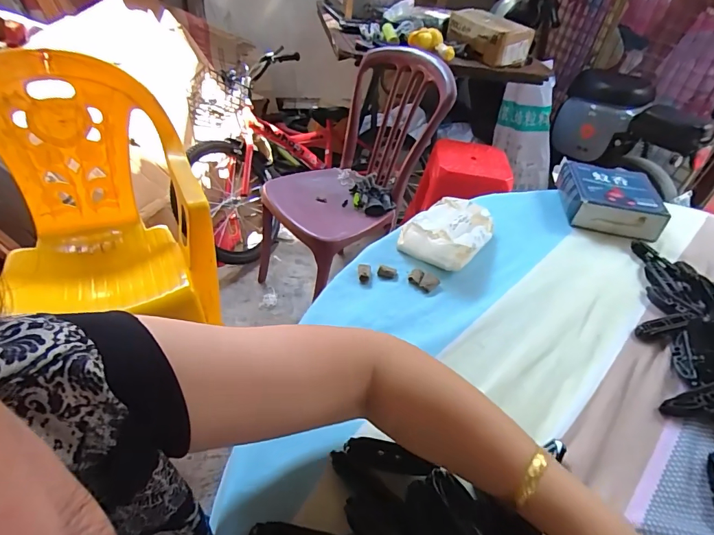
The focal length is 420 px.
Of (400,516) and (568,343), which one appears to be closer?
(400,516)

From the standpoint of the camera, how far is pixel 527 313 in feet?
1.705

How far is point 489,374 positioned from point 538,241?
0.304 metres

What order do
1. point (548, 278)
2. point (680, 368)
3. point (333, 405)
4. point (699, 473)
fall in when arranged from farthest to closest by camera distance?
point (548, 278), point (680, 368), point (699, 473), point (333, 405)

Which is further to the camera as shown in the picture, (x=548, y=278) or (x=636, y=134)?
(x=636, y=134)

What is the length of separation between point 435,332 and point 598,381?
184 millimetres

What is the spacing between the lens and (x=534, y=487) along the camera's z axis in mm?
283

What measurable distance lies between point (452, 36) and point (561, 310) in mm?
1723

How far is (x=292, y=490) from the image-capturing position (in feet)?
1.135

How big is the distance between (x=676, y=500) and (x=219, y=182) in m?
1.848

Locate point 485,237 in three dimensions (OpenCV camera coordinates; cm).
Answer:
(18.6, -4.3, 60.8)

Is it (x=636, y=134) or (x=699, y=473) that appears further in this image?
(x=636, y=134)

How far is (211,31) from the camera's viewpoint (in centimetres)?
245.8

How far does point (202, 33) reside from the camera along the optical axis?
7.720ft

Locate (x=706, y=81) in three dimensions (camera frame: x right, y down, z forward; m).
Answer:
(1.813, -0.965, 2.170)

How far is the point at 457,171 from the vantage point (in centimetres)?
159.8

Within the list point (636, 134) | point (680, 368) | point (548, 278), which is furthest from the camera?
point (636, 134)

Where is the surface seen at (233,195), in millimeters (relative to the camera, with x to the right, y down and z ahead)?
(-522, -307, 1768)

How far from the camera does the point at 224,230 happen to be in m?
1.811

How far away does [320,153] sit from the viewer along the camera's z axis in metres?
2.400

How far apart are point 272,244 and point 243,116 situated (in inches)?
23.68

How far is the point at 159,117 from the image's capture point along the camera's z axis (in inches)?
46.46

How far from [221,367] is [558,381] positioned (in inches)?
14.30
